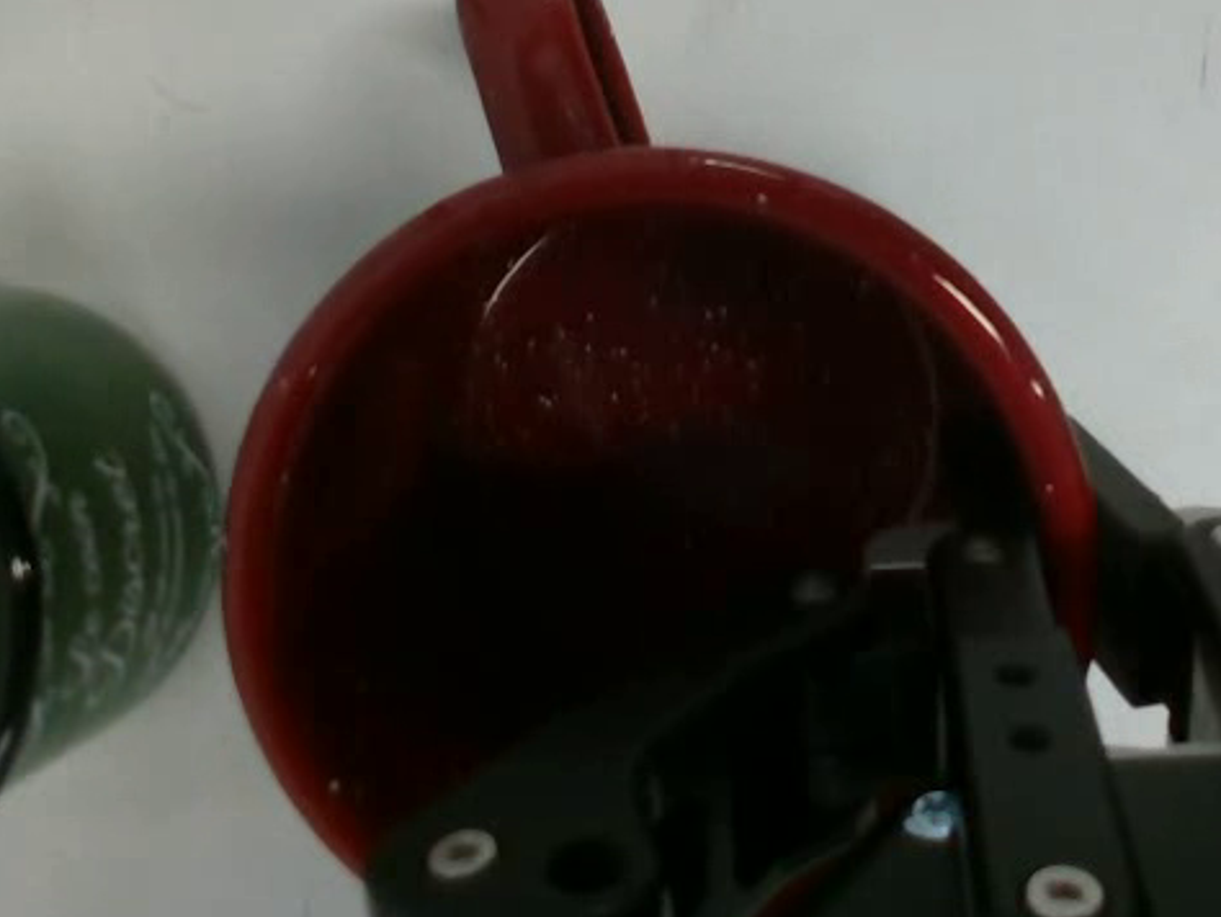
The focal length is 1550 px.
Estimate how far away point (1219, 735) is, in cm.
13.3
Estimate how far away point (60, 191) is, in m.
0.270
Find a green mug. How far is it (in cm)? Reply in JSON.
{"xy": [83, 526], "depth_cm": 21.9}
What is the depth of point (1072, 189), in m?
0.264
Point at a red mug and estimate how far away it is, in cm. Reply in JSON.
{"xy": [632, 387], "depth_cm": 22.7}
